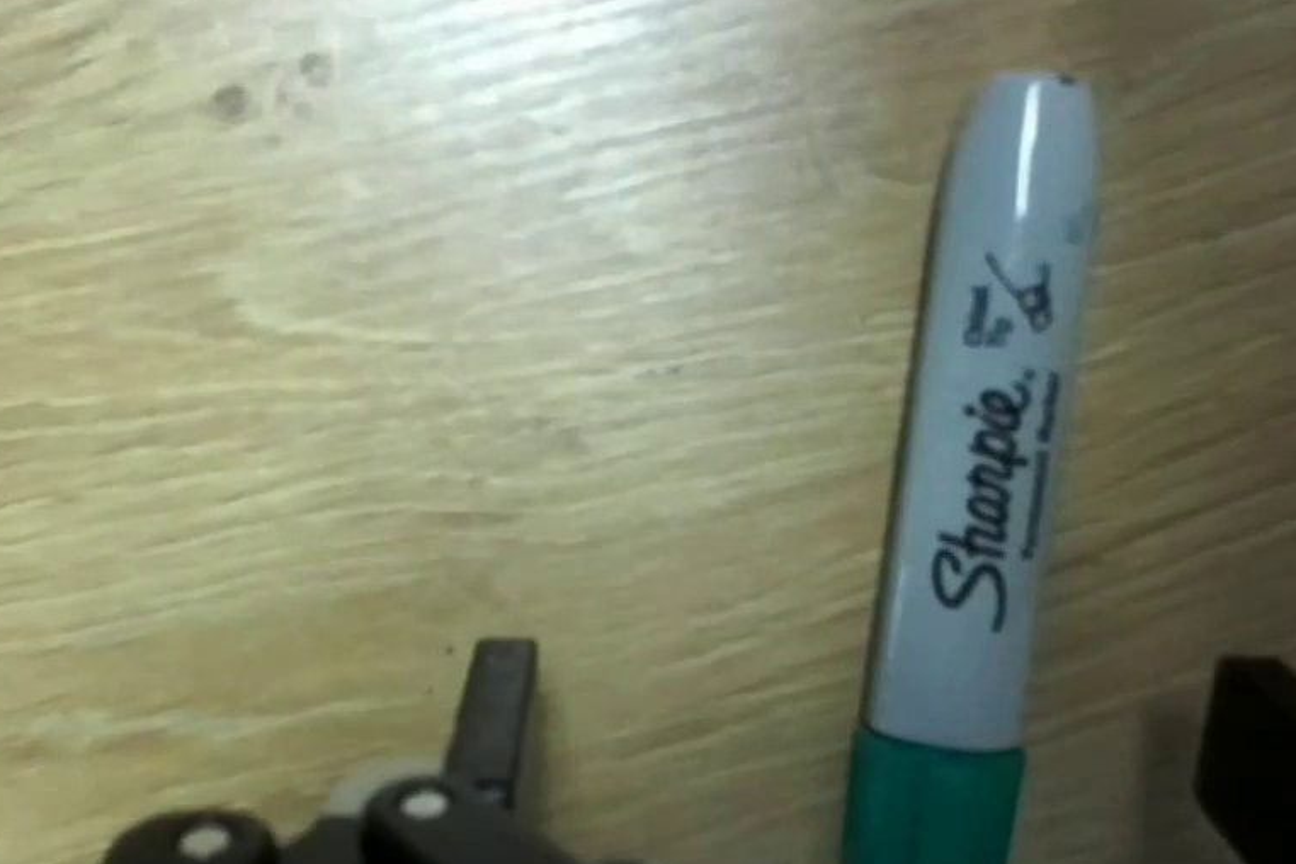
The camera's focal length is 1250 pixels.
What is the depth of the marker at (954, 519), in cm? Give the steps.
Physical span ≈ 2.0 cm
Endpoints: (890, 511), (1045, 531)
Apparent span = sqrt((1045 - 890)^2 + (531 - 511)^2) = 156 px
Depth = focal length * physical span / apparent span = 1250 * 2.0 / 156 = 16.0 cm
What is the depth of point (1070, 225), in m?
0.157
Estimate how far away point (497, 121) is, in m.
0.164
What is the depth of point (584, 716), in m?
0.179
